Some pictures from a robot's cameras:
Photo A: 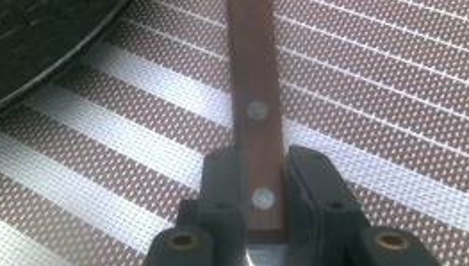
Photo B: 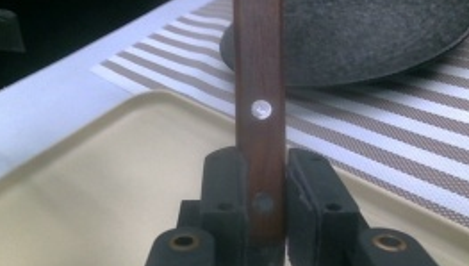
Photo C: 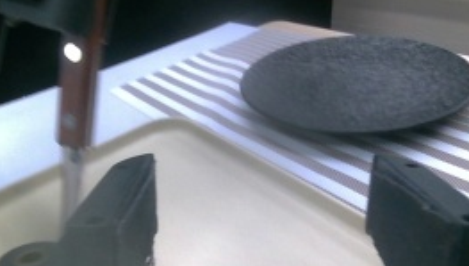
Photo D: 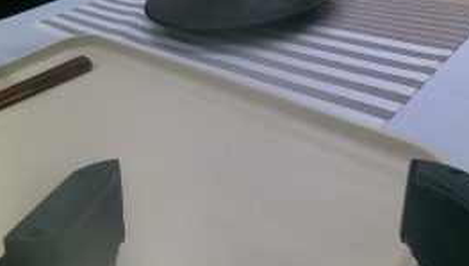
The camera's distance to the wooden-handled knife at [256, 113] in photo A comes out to 3.8in.
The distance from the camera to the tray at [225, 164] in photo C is 11.8in.
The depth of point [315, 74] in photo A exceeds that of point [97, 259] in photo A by 1.1in.
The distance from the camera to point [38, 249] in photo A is 4.1in.
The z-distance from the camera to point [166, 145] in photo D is 9.7in.
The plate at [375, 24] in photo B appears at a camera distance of 13.6in.
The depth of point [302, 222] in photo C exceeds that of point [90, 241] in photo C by 6.7in.
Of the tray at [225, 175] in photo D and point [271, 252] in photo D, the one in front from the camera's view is point [271, 252] in photo D.
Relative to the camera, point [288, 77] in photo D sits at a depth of 12.0in.
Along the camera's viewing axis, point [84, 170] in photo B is 11.3in out.
